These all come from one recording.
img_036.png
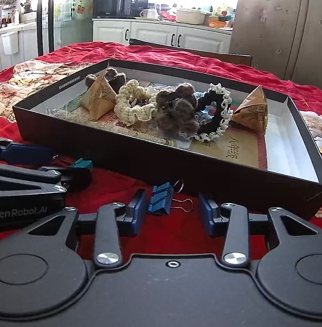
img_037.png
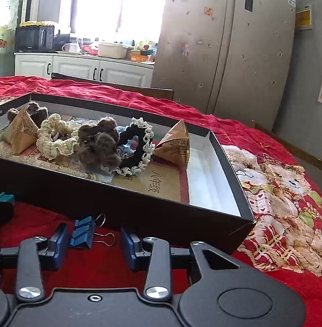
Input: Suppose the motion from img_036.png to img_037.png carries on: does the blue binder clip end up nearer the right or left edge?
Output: left
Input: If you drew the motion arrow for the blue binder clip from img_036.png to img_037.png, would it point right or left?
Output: left
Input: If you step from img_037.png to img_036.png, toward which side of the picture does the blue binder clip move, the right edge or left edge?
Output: right edge
